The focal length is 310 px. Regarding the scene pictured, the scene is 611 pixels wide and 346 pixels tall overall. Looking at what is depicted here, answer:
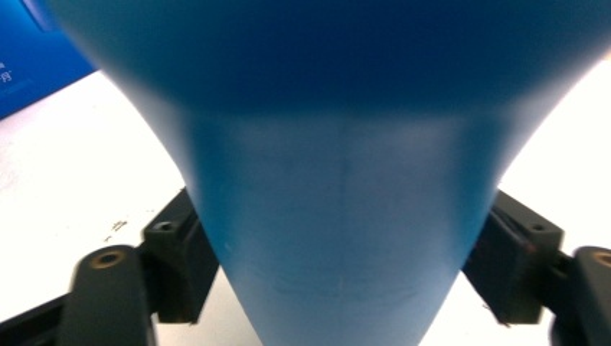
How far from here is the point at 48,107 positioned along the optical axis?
0.933ft

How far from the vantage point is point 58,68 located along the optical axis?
29.4 centimetres

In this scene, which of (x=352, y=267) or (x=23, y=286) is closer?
(x=352, y=267)

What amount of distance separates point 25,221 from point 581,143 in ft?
1.235

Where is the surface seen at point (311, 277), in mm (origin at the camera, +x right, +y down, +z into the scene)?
(1, 20, 60)

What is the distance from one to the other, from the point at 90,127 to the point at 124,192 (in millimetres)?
92

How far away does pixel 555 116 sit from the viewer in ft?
0.765

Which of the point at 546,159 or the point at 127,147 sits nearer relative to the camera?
the point at 546,159

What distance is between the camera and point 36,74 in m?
0.282

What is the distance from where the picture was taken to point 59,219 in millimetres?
201

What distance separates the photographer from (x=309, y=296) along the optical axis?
0.065m

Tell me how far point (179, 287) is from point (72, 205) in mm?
186

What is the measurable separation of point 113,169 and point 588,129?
13.57 inches

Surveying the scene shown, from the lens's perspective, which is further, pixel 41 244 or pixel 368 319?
pixel 41 244

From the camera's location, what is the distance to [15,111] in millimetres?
281

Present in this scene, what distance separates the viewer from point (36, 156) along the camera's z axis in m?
0.242

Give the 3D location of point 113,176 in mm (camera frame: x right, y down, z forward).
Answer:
(-137, 3, 223)
